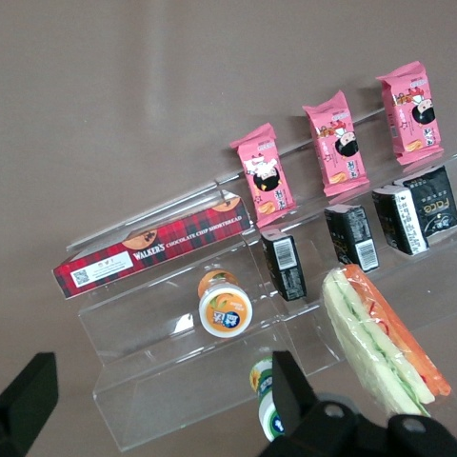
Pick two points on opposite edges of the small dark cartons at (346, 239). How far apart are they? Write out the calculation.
Actual span: about 4.6 cm
Opposite edges: (333, 243), (371, 232)
Apparent span = sqrt((371 - 333)^2 + (243 - 232)^2) = 40 px
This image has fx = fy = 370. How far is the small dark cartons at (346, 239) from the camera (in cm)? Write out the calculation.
Distance = focal length * actual span / apparent span = 370 * 4.6 / 40 = 42.5 cm
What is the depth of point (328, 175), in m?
0.473
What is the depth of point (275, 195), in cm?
47.3
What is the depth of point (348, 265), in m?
0.389
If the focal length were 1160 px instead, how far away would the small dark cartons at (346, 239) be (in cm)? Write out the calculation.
Distance = focal length * actual span / apparent span = 1160 * 4.6 / 40 = 133.4 cm
